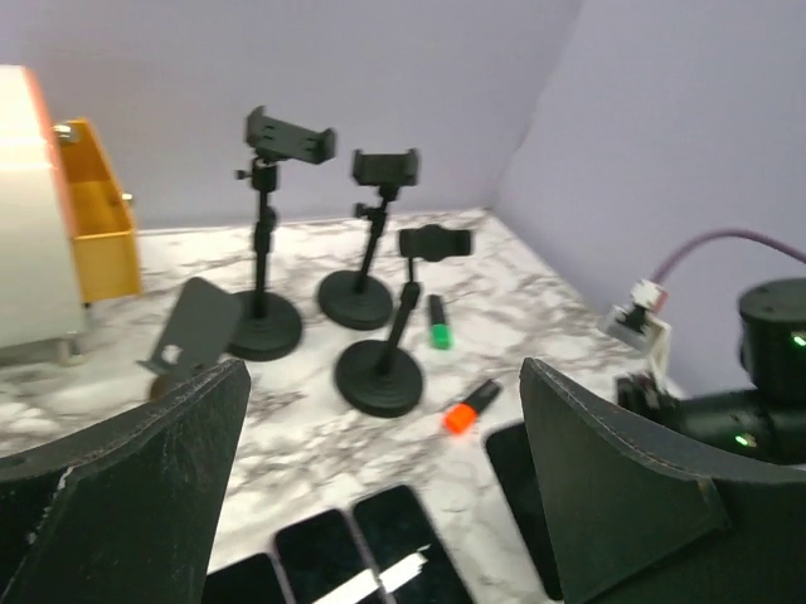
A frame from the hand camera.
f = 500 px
To grab the black rectangular phone seen at x=320, y=559, do I steer left or right? -> left
How far should the end effector advance along its axis to be level with the black round-based stand seen at x=382, y=395? Round it. -> 8 in
Along the gripper's forward direction, how far do the fingertips have left to the black rectangular phone seen at x=320, y=559? Round it. -> 1 in
